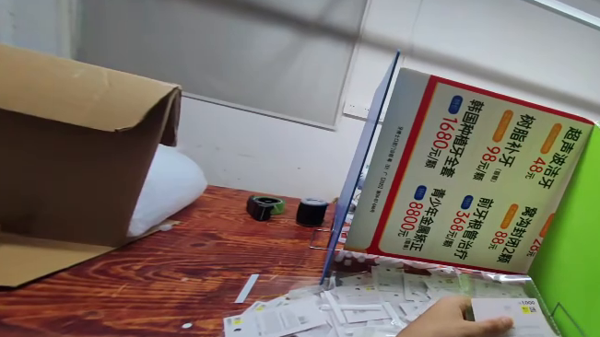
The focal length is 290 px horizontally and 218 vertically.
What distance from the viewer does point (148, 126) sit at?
2.549 feet

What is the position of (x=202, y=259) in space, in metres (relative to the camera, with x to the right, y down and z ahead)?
(-0.201, 0.272, 0.786)

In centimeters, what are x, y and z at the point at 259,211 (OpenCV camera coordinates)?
(-11.7, 18.2, 105.8)

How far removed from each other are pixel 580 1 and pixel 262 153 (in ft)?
7.662

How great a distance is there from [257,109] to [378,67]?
795mm

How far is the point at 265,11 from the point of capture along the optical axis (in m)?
1.857

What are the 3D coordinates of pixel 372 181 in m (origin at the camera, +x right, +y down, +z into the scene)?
(0.161, 0.038, 0.731)

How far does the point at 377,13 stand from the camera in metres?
1.792

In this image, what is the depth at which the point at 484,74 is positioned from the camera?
5.965ft

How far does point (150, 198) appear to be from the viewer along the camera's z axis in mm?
892

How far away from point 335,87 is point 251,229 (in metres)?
1.402

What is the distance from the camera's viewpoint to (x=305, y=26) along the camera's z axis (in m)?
1.888

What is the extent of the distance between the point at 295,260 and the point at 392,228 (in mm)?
257

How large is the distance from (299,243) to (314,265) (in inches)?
5.86

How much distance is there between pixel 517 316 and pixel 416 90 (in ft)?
1.936

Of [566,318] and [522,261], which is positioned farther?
[522,261]

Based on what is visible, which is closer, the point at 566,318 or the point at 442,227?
the point at 566,318

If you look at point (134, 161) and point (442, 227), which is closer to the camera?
point (442, 227)

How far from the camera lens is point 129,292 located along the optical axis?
0.649 m

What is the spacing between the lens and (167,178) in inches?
38.46

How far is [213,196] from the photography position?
1.315 m
